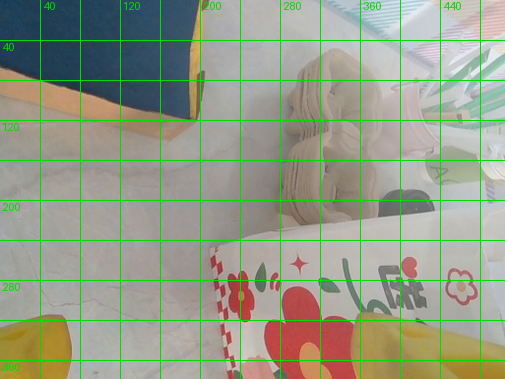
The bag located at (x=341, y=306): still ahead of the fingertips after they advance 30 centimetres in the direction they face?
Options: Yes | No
No
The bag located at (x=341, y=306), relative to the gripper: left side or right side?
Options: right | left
right
